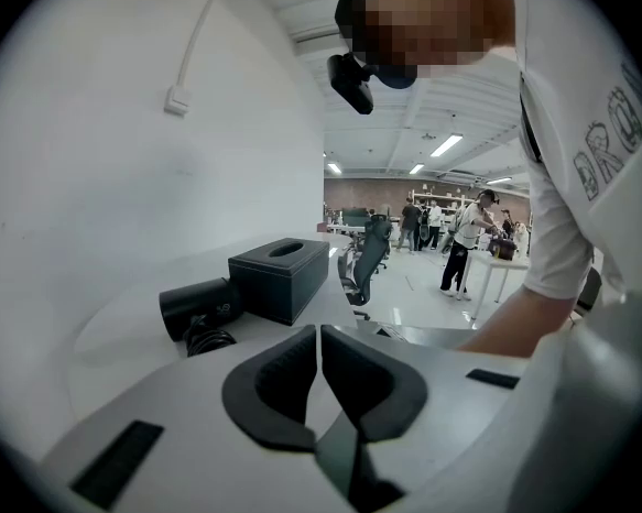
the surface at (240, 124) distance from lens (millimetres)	640
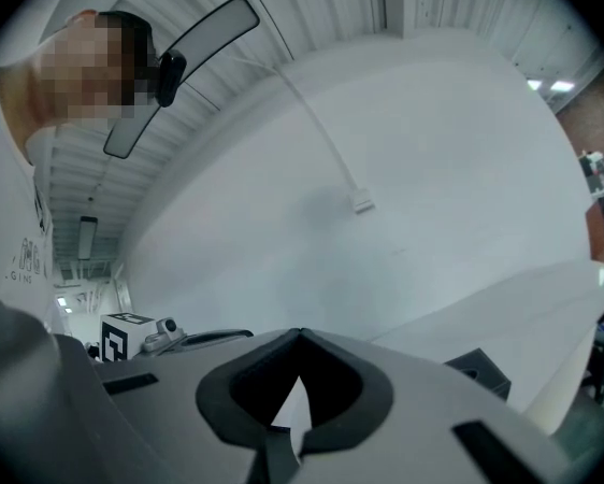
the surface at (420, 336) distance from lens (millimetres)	466
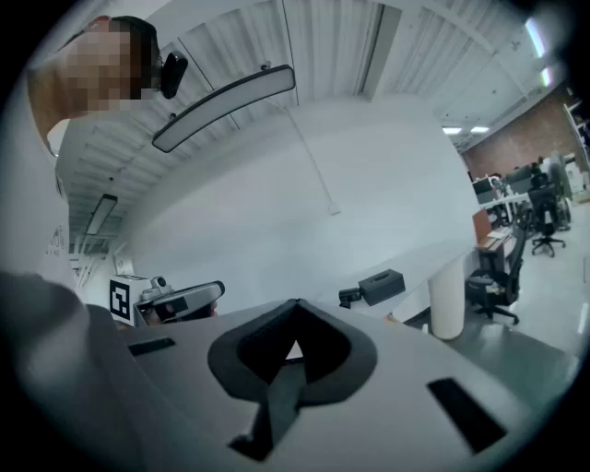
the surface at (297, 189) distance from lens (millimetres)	1170
